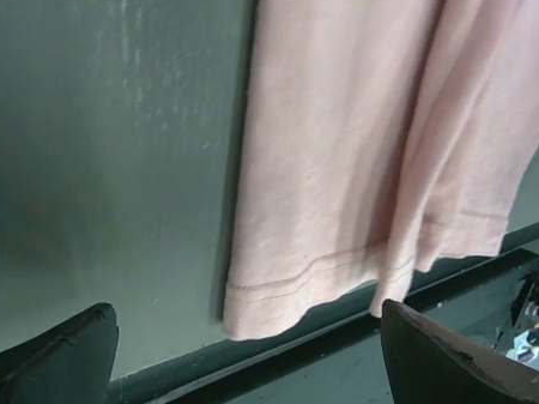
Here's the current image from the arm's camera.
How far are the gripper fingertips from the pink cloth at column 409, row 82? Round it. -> 12 centimetres
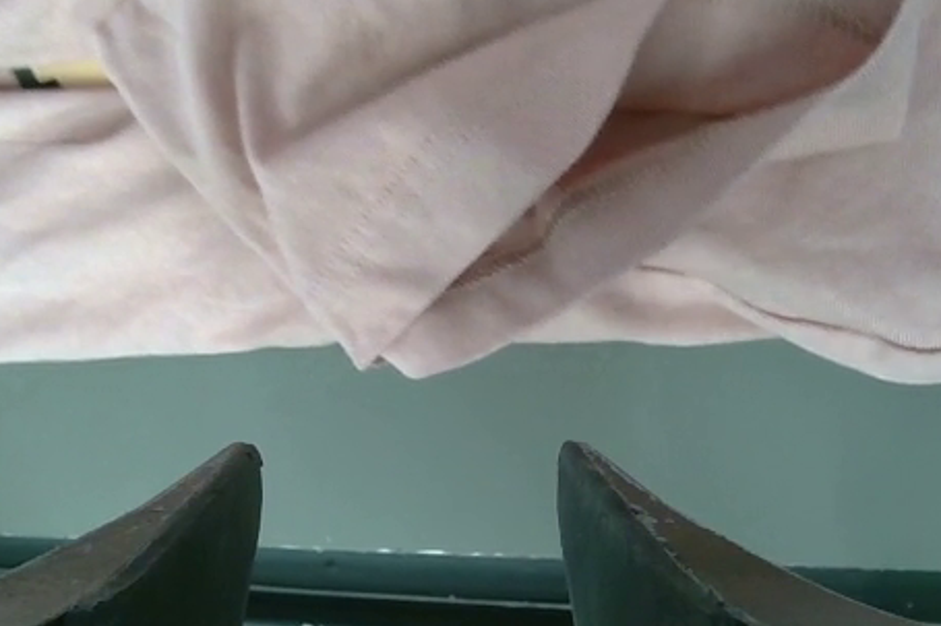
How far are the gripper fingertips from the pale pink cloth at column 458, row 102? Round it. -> 7 centimetres
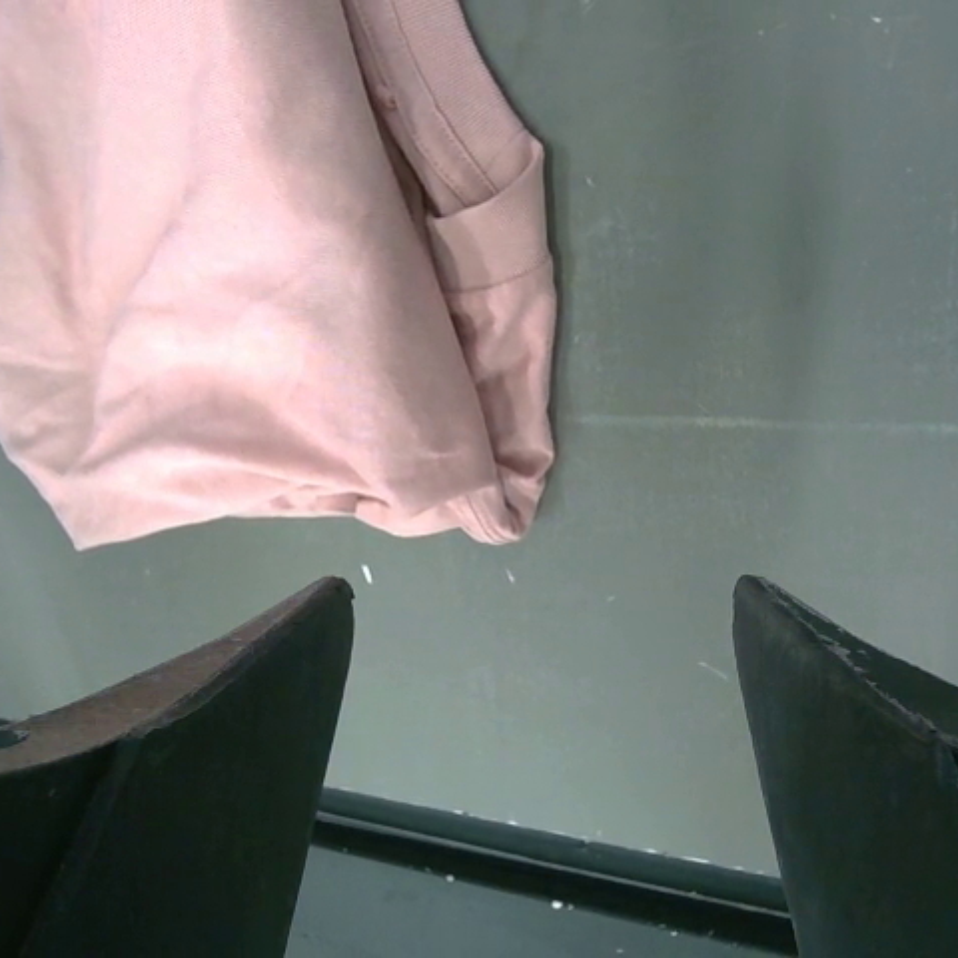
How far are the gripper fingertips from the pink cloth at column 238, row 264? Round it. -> 13 centimetres
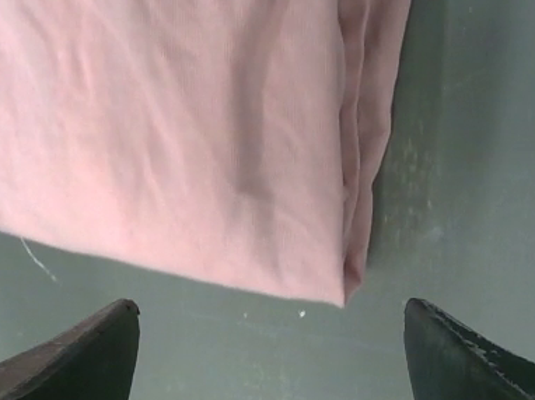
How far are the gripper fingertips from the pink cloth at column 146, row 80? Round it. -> 9 centimetres
